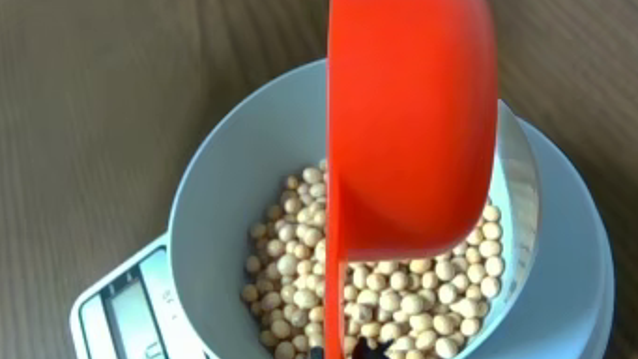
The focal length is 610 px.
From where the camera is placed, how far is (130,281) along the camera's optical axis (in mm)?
278

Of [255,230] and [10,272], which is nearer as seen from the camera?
[255,230]

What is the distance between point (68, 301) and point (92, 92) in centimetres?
13.9

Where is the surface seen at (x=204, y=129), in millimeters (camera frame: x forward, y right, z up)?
(337, -63, 27)

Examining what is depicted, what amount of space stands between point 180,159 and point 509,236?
7.94 inches

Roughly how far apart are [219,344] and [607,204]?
0.545 feet

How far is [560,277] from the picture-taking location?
0.657 ft

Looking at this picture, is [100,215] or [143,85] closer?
[100,215]

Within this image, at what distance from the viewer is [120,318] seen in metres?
0.273

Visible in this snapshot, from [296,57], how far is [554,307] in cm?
20.4

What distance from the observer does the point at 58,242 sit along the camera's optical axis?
33.0 cm

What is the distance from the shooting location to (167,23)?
1.287ft

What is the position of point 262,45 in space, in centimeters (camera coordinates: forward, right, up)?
(35.4, -3.2, 7.7)

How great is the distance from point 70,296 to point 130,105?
11.9 cm

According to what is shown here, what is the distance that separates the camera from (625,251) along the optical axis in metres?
0.236

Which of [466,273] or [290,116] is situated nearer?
[466,273]

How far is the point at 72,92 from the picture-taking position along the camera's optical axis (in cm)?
38.8

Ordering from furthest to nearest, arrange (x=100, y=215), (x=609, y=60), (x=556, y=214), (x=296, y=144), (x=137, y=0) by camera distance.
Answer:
(x=137, y=0), (x=100, y=215), (x=609, y=60), (x=296, y=144), (x=556, y=214)

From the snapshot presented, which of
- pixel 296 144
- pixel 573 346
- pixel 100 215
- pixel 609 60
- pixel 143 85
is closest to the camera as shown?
pixel 573 346

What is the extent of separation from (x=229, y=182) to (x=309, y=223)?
0.033m

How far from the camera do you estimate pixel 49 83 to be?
400mm

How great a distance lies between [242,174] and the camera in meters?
0.227

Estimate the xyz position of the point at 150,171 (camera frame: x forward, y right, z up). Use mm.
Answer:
(334, -92, 5)
